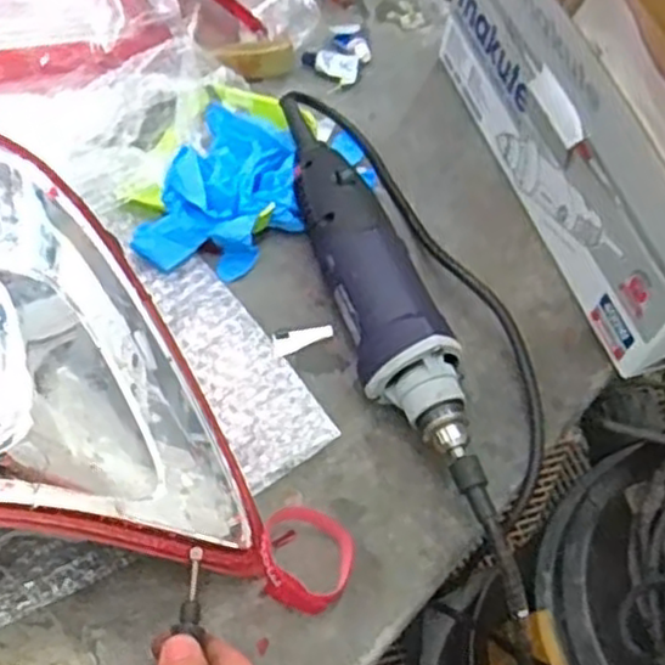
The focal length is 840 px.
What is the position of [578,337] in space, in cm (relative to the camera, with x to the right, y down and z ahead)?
(16.0, 0.9, 59.1)

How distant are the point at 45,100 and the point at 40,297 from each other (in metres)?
0.264

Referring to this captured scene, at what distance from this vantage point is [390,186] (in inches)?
26.02

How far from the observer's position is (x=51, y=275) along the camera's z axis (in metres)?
0.434

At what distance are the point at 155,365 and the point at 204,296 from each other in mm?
127

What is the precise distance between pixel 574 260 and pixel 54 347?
0.366 meters

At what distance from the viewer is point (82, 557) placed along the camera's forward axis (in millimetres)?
457

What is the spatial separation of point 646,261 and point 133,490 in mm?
333

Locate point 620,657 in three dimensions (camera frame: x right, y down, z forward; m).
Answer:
(0.201, 0.231, 0.584)

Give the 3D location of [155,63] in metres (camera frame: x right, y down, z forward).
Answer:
(-0.135, -0.191, 0.648)

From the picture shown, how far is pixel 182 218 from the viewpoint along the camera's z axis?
58.5 cm

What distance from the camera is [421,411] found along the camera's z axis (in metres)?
0.505

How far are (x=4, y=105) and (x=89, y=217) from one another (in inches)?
8.22

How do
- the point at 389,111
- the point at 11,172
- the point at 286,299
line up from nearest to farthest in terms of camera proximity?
the point at 11,172 → the point at 286,299 → the point at 389,111

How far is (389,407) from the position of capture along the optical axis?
21.40 inches

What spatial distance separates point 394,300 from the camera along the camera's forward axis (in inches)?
20.86

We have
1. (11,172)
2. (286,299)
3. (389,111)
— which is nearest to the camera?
(11,172)

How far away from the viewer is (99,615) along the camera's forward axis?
0.446m

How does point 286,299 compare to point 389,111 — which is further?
point 389,111

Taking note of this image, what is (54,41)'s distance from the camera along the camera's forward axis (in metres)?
0.652

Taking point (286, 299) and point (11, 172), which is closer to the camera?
point (11, 172)

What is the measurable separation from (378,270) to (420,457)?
0.120 m
